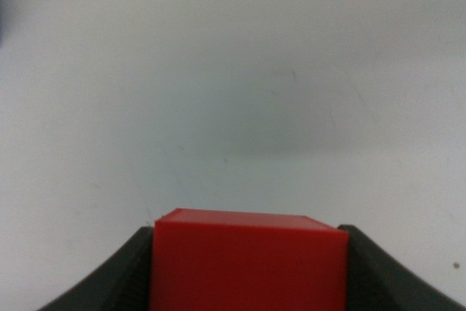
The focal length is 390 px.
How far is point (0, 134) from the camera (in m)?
0.242
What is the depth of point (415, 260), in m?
0.231
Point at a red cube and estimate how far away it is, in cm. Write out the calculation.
Position in the image: (248, 262)
Opposite edges: (152, 260), (346, 260)
Apparent span = 346 - 152 = 194 px
Physical span: about 5.0 cm
Depth = focal length * physical span / apparent span = 390 * 5.0 / 194 = 10.1 cm
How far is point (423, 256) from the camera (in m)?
0.231
